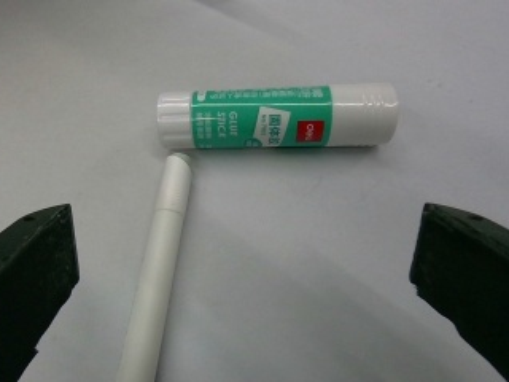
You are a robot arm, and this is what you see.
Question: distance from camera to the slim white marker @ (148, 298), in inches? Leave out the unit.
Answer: 4.8

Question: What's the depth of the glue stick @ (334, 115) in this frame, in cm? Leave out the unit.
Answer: 13.7

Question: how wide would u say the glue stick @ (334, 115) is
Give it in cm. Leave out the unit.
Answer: 2.3

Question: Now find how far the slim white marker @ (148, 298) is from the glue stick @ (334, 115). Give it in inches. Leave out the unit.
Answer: 3.9

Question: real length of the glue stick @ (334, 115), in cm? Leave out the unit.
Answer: 9.6

